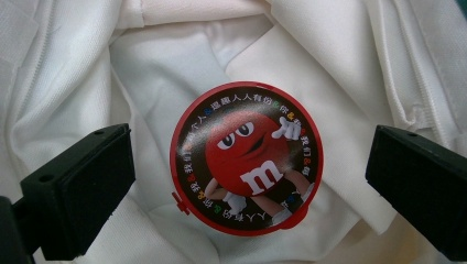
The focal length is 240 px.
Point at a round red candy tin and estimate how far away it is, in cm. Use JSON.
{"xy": [247, 147], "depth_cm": 9.6}
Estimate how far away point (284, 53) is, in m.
0.179
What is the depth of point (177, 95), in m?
0.179
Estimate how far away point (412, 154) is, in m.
0.073
